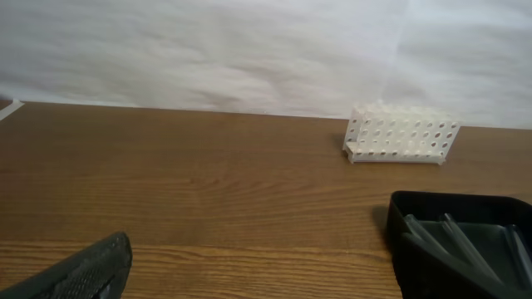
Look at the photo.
The estimated width of the translucent white perforated plastic rack is 9.4 cm.
The overall length of the translucent white perforated plastic rack works out to 18.4 cm.
